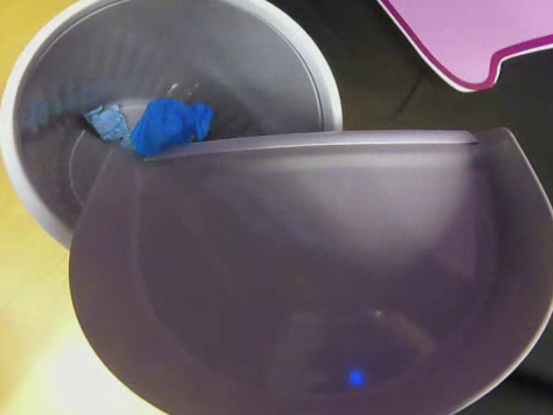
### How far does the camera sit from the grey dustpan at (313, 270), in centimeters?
The grey dustpan at (313, 270) sits about 16.8 centimeters away.

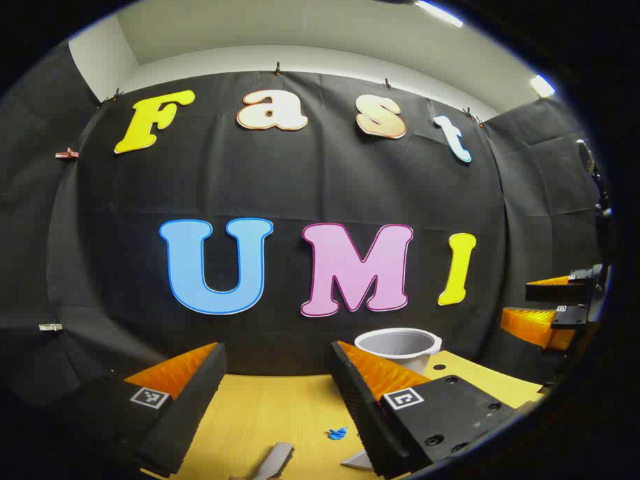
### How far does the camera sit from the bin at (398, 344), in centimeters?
The bin at (398, 344) sits about 54.3 centimeters away.

